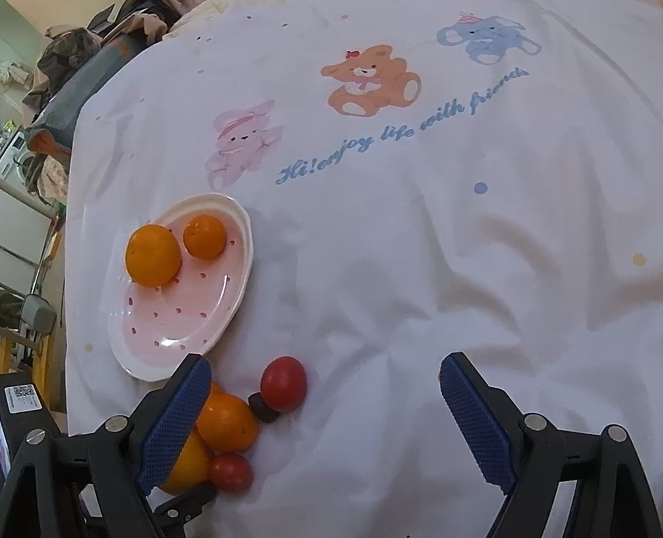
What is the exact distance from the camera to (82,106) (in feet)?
1.47

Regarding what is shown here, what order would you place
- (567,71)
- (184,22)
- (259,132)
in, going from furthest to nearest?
(184,22) → (259,132) → (567,71)

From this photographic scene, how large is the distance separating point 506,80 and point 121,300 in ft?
1.50

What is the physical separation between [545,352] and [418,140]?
0.20 meters

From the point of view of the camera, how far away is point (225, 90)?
422mm

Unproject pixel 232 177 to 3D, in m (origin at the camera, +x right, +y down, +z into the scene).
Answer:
(-0.108, -0.100, 0.332)

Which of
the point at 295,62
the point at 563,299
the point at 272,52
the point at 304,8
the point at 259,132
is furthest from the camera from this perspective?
the point at 304,8

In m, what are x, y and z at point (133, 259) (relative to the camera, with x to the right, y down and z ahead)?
(-0.196, -0.010, 0.276)

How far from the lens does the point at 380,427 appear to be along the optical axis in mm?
172

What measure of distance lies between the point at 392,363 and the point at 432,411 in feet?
0.14

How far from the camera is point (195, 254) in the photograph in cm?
28.4

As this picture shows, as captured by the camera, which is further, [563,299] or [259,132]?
[259,132]

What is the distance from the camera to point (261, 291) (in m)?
0.26

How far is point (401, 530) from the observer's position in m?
0.14

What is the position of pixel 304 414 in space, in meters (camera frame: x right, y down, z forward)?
(-0.018, 0.097, 0.200)

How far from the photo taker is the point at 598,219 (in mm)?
160

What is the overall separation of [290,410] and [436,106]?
28.4cm

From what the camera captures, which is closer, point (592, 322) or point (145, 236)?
point (592, 322)

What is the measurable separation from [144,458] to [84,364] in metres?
0.32

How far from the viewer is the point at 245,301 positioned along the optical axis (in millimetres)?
260

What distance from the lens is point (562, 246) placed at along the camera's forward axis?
0.17 m

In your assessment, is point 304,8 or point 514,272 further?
point 304,8

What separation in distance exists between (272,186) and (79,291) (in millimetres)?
286
